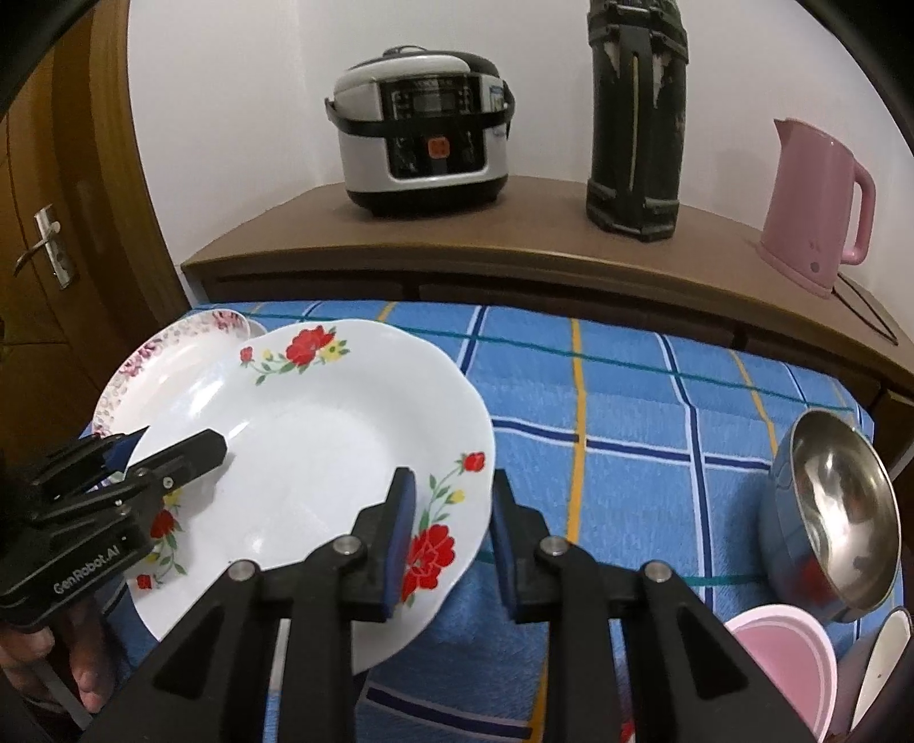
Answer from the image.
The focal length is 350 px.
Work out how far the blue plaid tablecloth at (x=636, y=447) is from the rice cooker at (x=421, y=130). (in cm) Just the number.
34.2

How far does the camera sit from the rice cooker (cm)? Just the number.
28.1

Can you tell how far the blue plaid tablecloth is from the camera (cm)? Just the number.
18.2

